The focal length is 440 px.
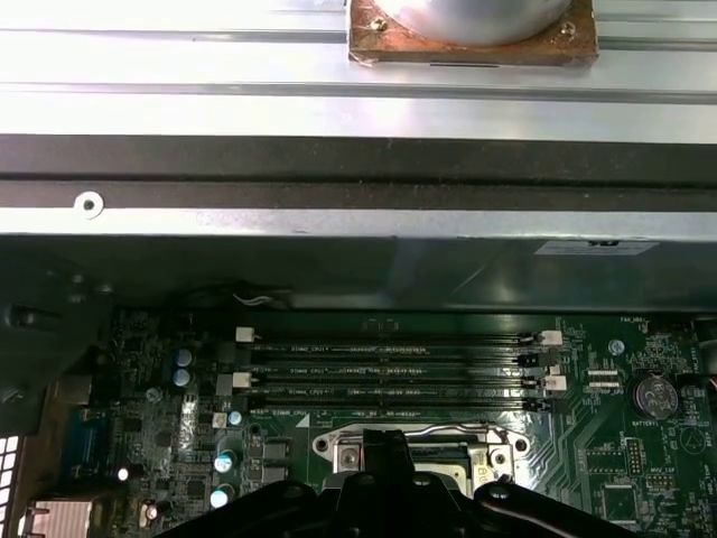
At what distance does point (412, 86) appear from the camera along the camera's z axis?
278 millimetres

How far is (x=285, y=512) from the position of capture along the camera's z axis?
97mm

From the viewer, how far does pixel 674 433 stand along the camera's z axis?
8.37 inches

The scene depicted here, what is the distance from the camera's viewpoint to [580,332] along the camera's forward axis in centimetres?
22.3

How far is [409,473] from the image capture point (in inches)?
4.41

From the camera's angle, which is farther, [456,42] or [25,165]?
[456,42]

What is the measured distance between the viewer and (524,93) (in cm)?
27.9

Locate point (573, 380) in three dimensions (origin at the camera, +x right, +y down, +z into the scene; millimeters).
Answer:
(106, 53, 218)

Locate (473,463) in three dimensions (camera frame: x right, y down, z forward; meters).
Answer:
(0.052, 0.086, 0.201)

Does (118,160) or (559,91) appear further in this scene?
(559,91)

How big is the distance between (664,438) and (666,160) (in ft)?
0.623

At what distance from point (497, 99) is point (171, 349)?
240 mm

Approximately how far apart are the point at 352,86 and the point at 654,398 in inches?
9.41

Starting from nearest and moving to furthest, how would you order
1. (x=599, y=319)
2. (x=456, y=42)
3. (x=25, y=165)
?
1. (x=25, y=165)
2. (x=599, y=319)
3. (x=456, y=42)

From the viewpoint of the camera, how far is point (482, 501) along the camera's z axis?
4.13 inches

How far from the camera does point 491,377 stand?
216 millimetres

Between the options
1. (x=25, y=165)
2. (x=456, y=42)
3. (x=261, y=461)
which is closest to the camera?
(x=25, y=165)

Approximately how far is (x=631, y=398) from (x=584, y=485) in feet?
0.157

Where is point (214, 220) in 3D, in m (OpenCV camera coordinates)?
(-0.025, -0.009, 0.078)

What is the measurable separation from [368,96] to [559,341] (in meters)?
0.181

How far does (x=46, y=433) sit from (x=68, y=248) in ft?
0.347

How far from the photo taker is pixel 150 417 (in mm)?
211

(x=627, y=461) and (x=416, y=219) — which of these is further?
(x=627, y=461)
